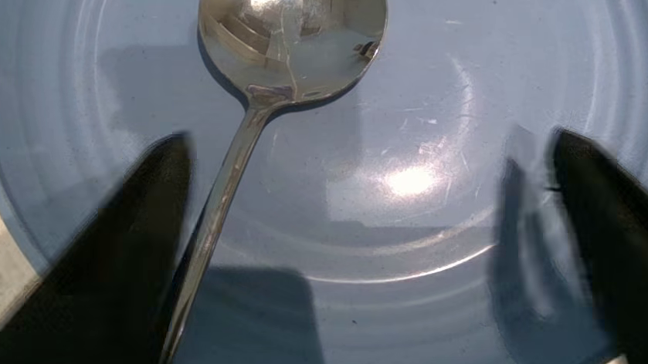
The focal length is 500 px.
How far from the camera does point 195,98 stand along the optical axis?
13.7cm

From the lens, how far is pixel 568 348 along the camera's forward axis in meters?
0.110

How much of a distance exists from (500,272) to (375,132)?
49 mm

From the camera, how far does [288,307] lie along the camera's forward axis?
0.405 feet

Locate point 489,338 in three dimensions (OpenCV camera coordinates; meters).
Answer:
(0.039, 0.037, 0.118)

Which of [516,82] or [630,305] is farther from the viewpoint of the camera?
[516,82]

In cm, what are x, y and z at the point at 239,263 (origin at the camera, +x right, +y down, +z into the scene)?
(-2.1, 2.0, 12.6)

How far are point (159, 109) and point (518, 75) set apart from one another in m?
0.100

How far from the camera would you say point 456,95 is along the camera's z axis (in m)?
0.139

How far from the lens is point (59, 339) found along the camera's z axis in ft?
0.218

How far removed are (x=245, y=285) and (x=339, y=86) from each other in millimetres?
56

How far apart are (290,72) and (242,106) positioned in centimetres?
1.9

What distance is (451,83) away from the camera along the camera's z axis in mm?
140

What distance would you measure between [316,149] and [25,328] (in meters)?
0.083

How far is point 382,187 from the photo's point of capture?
0.134 metres

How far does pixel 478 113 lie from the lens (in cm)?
13.8

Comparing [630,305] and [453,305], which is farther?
[453,305]

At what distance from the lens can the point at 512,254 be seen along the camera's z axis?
12.9 centimetres

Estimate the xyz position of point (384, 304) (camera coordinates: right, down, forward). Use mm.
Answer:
(15, 31, 126)

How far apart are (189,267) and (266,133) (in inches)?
1.65
